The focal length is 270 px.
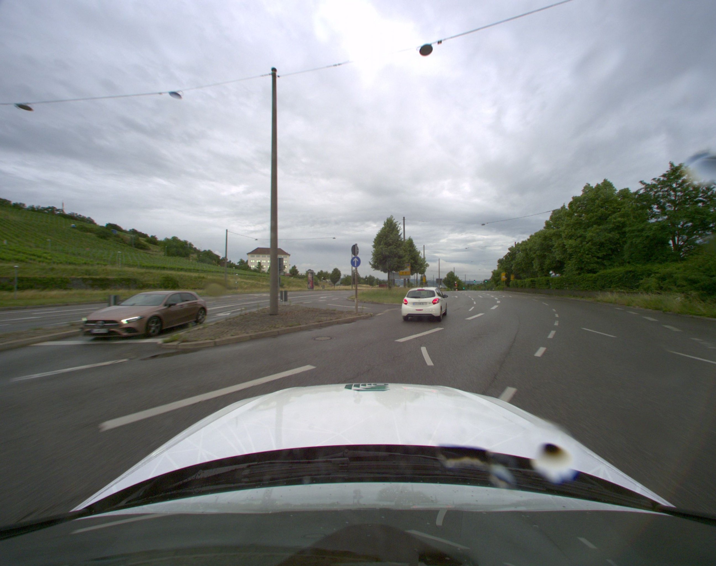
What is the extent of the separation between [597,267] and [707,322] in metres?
22.1

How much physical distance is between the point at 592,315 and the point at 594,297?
17.0m

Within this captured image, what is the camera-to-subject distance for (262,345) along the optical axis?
7273mm

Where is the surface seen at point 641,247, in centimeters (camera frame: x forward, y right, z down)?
(2720, 2827, -338)

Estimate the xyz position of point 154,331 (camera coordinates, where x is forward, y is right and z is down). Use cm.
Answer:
(867, -676, 161)

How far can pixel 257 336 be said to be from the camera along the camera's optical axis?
831 centimetres

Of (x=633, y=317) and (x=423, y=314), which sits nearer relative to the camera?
(x=423, y=314)

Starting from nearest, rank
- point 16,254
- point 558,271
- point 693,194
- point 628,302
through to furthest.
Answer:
point 628,302 < point 693,194 < point 558,271 < point 16,254

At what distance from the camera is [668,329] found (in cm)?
910

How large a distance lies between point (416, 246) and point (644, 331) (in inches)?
1619

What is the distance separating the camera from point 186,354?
6.56 meters

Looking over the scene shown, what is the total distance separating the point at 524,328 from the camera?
9102 millimetres

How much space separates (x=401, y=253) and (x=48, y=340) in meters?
30.3

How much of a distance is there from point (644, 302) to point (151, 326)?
82.1 ft

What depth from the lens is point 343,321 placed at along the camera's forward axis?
11740mm

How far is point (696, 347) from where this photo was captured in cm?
647

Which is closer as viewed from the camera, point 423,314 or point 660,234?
point 423,314

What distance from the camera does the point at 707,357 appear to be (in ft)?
18.5

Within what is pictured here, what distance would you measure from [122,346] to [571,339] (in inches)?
499

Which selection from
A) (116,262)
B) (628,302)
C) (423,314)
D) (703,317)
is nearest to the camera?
(423,314)

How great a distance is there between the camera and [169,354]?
709cm

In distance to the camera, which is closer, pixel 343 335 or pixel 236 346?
pixel 236 346

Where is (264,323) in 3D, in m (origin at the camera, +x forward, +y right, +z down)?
(10.12, -3.72, 1.56)
